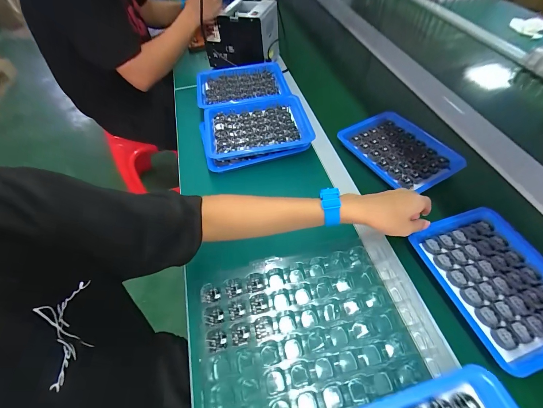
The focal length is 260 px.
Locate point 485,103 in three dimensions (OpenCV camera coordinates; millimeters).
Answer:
(867, -406, 1069)

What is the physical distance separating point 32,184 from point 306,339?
333 millimetres

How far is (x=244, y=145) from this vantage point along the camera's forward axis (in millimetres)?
533

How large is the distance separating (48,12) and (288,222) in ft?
2.777

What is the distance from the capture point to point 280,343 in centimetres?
34.5

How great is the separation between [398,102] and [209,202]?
1.610 meters

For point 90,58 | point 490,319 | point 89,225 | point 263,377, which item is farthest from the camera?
point 90,58

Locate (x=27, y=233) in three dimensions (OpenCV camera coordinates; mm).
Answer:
(-178, 21, 193)

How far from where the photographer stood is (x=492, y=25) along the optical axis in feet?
3.792

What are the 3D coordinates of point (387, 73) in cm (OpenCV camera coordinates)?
(63.8, -71.6, 145.3)

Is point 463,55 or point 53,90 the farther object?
point 53,90

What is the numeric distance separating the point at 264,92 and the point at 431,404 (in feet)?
2.074

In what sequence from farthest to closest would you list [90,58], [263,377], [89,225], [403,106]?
[403,106], [90,58], [263,377], [89,225]

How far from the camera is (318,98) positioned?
4.490 feet

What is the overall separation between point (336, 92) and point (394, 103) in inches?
18.38

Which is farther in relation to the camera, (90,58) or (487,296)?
(90,58)

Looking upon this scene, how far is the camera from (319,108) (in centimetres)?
144.8

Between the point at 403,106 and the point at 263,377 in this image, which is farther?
the point at 403,106

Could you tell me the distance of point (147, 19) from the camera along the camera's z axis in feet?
3.595

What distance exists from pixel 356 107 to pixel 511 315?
4.561 feet

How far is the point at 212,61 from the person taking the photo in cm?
79.5

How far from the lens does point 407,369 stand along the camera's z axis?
332 mm

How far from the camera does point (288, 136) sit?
545 millimetres
